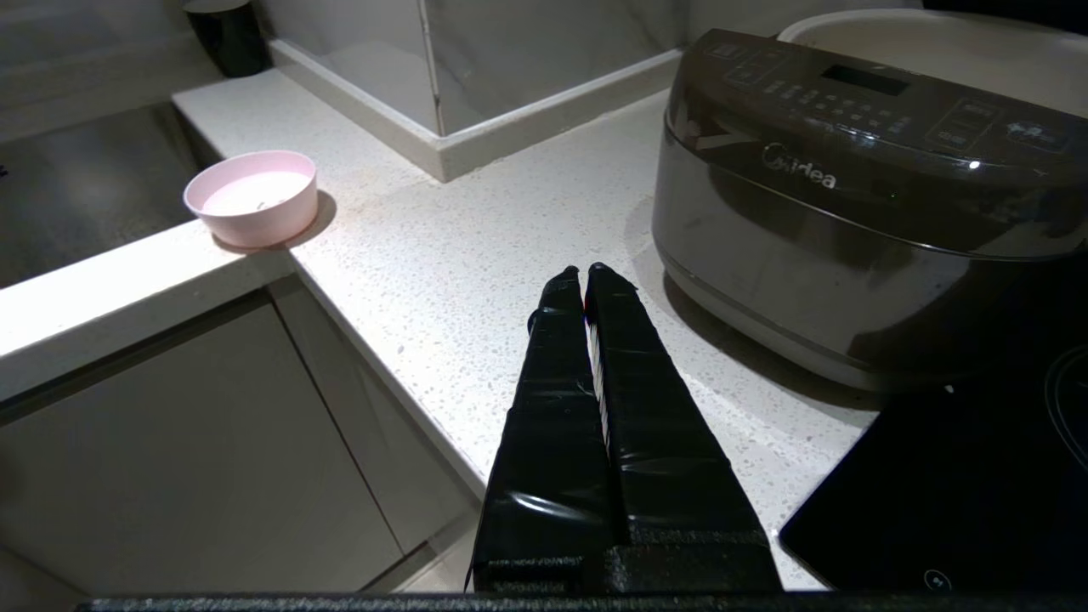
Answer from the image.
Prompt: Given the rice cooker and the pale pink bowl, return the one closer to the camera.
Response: When the rice cooker and the pale pink bowl are compared by distance to the camera, the closer is the rice cooker.

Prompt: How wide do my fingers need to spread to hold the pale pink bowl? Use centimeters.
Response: The real-world width of the pale pink bowl is close to 12.0 centimeters.

